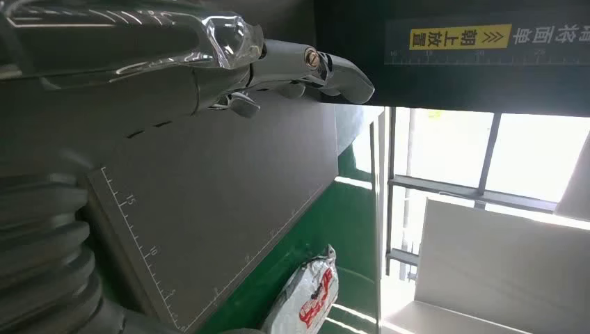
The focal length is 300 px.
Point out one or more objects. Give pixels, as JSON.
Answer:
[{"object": "ruled scale plate", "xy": [222, 201]}, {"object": "package", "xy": [309, 296]}]

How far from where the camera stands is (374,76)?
0.405m
